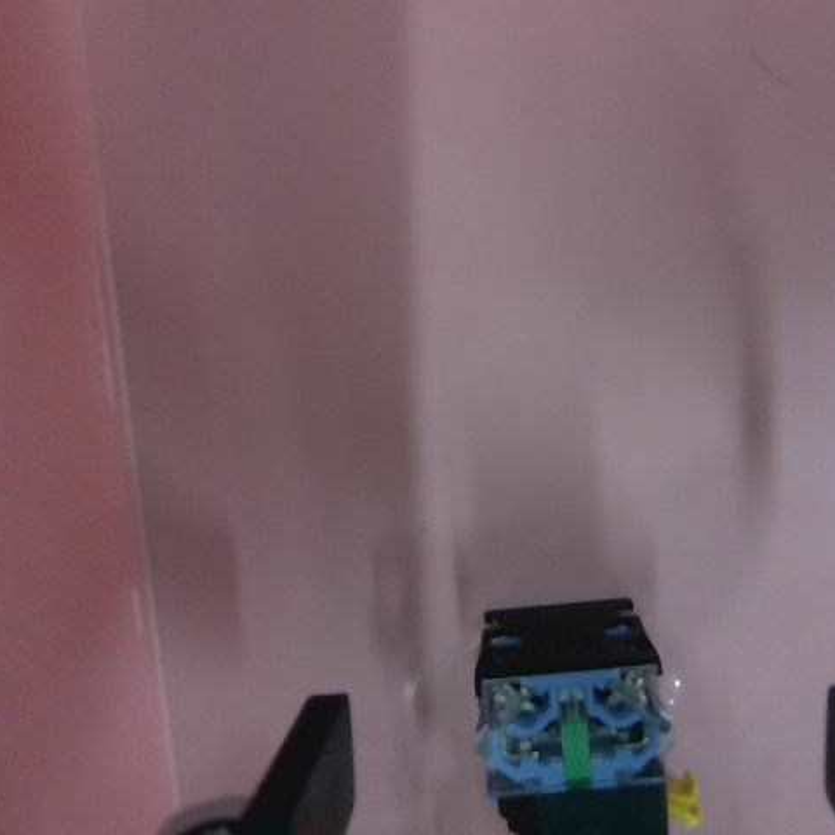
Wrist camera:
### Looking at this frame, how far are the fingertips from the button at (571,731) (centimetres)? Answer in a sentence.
It's 1.2 cm.

